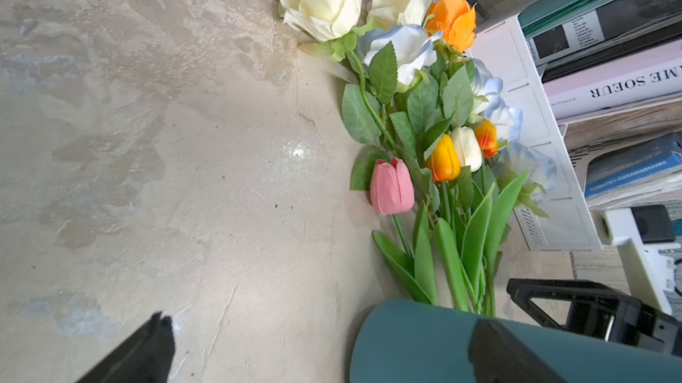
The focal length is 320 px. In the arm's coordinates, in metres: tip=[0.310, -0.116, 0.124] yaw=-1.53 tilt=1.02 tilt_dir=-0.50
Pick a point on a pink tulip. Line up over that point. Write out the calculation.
Pink tulip: pixel (392, 187)
Spot straight below the gripper: (197, 309)
Gap right in the picture: about 0.138 m
Gap up in the picture: about 0.080 m
Picture right, in the arm's axes = (cos(yaw), sin(yaw)) = (cos(-1.53), sin(-1.53)) = (0.041, -0.999)
Picture up, in the arm's axes = (-sin(yaw), cos(yaw)) = (0.999, 0.041)
Move = gap right * picture right + gap up * picture up = 0.138 * (0.041, -0.999) + 0.080 * (0.999, 0.041) = (0.086, -0.135) m
Target = tip + move = (0.310, -0.116) + (0.086, -0.135) = (0.396, -0.251) m
Distance to move = sqrt(0.086^2 + (-0.135)^2) = 0.160 m
Lined up before the move (within 0.02 m)? 0.160 >= 0.02, so no
